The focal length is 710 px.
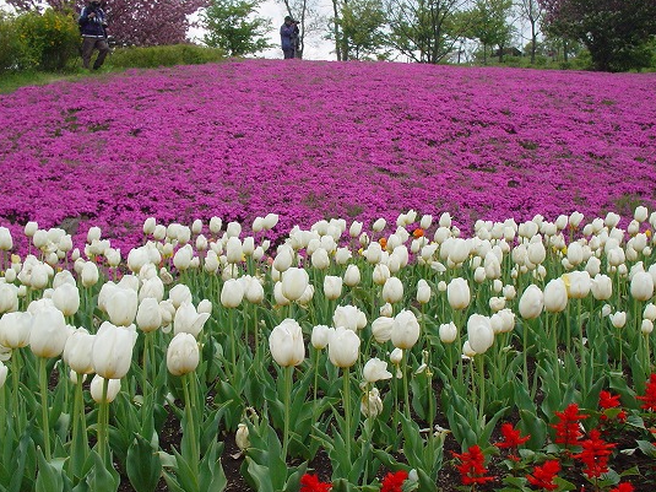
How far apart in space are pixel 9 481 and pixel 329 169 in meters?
9.63

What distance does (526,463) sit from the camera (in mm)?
2739

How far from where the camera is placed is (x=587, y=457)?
2465 mm

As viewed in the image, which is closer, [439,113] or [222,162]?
[222,162]

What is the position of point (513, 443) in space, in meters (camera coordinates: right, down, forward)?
(0.65, 0.70, 2.48)

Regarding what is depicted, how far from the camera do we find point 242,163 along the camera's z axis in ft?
38.8

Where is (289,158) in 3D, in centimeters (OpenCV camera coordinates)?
(-66, -150, 1224)

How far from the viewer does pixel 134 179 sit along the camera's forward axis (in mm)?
10871

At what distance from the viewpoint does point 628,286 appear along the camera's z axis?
200 inches

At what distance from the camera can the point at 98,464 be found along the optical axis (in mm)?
2030

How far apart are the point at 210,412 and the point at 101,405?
1057mm

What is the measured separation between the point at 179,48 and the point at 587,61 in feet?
59.6

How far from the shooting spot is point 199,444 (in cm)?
264

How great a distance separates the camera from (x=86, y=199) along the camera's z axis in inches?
392

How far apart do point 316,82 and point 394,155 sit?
5.98 metres

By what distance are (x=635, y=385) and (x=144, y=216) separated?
24.5ft

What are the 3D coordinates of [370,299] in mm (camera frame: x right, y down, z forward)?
(292, 367, 4800)

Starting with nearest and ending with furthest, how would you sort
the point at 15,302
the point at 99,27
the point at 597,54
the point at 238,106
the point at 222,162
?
the point at 15,302, the point at 222,162, the point at 238,106, the point at 99,27, the point at 597,54

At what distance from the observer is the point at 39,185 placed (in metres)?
10.7

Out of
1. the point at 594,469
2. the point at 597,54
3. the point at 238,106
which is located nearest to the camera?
the point at 594,469

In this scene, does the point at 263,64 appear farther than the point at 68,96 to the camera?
Yes

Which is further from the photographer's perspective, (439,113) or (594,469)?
(439,113)

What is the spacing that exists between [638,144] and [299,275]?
13166mm
